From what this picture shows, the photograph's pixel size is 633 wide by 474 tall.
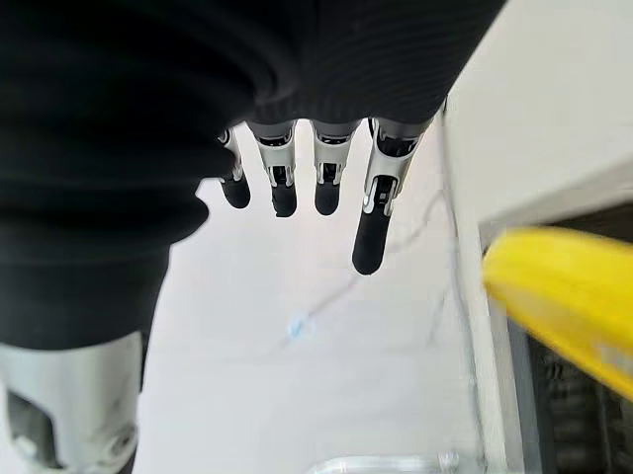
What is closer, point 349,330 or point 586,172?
point 586,172

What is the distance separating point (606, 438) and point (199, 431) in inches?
22.01

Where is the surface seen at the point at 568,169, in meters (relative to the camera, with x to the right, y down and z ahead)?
(0.209, -0.066, 0.246)

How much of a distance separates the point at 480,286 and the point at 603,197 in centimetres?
25.6

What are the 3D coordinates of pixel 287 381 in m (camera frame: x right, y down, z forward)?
(-0.027, 0.220, 0.530)

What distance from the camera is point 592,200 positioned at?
223 millimetres

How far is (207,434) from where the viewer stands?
1.795 feet

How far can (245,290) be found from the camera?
0.54 m

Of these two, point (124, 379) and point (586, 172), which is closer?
point (124, 379)

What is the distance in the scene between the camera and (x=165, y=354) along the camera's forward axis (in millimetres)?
557

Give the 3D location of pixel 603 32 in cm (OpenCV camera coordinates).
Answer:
(19.6, -14.4, 19.6)

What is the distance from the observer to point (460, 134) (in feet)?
1.54

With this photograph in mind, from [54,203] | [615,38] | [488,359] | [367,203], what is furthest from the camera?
[488,359]

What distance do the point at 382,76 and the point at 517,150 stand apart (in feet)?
1.07

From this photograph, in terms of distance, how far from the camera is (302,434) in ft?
1.73

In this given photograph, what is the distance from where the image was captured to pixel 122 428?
0.06 meters

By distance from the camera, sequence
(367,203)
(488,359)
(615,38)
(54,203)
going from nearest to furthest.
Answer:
1. (54,203)
2. (367,203)
3. (615,38)
4. (488,359)

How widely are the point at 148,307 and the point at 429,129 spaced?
0.54 m

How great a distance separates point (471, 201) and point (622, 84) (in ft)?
0.88

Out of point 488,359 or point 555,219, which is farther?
point 488,359

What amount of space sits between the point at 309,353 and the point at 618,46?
1.600 ft

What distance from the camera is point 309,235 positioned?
52.7 cm

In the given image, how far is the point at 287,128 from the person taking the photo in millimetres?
120
